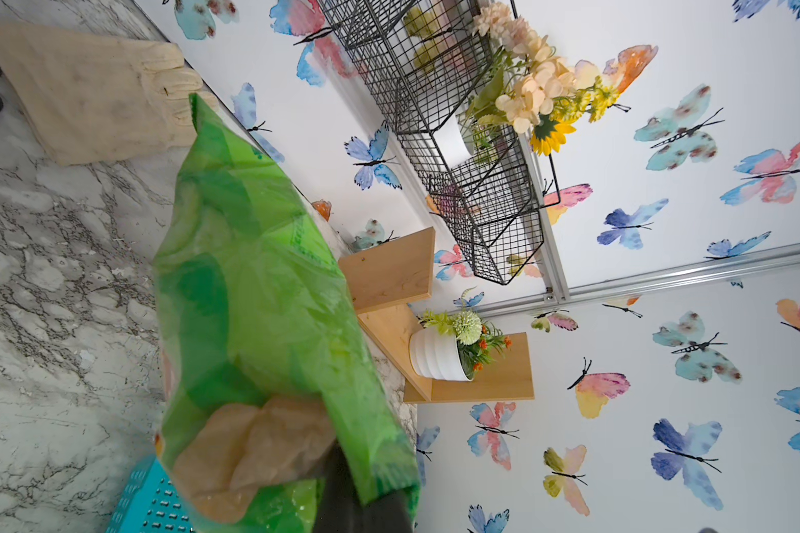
Estimate the actual length of the potted plant seen at column 456, row 343. Answer in inches. A rough figure will do. Don't use digits.
Eight inches
I'm wondering whether the potted plant seen at column 456, row 343 is less wide than 8.4 inches.
Yes
Where along the depth axis is the potted plant seen at column 456, row 343, counting from the camera? Answer in inches. A rough figure will do. Don't use digits.
Twenty-seven inches
